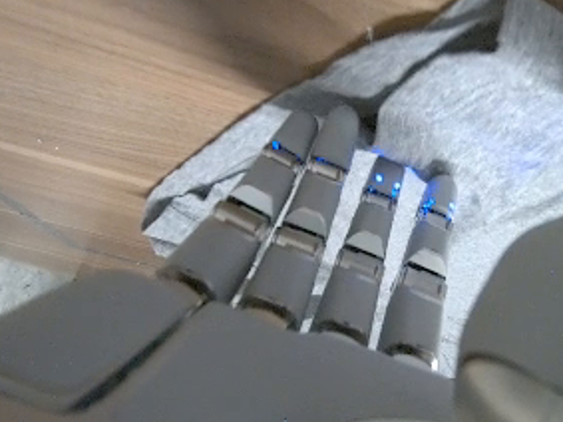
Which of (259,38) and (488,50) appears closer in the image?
(488,50)

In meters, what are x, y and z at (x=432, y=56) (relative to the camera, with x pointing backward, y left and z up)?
(-0.142, -0.051, 0.048)

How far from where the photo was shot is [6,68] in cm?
24.7

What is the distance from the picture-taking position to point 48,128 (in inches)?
11.66

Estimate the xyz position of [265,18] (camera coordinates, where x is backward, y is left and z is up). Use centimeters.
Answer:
(-15.8, 0.4, 6.1)

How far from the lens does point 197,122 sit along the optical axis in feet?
0.772

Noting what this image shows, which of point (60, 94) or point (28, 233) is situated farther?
point (28, 233)

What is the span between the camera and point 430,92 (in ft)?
0.492

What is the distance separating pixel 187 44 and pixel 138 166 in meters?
0.140

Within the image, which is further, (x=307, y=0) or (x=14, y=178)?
(x=14, y=178)

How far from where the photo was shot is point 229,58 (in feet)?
0.602

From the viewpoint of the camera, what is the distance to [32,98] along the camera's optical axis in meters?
0.268

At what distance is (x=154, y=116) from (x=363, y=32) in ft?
0.432

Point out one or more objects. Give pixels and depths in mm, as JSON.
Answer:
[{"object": "bunched cloth", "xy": [484, 74], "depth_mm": 132}]

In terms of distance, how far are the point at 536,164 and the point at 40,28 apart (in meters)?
0.207

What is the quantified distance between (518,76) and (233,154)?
0.508ft

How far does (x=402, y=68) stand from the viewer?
0.495 ft

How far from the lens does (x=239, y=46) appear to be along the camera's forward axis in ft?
0.575
